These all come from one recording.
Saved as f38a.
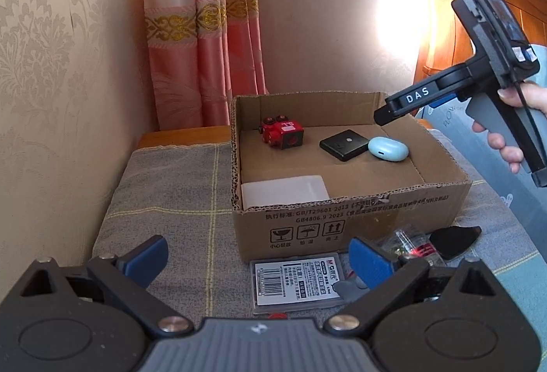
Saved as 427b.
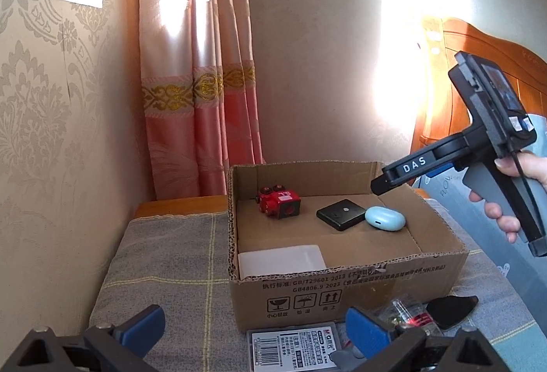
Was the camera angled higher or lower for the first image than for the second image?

lower

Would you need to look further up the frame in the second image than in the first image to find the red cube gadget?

no

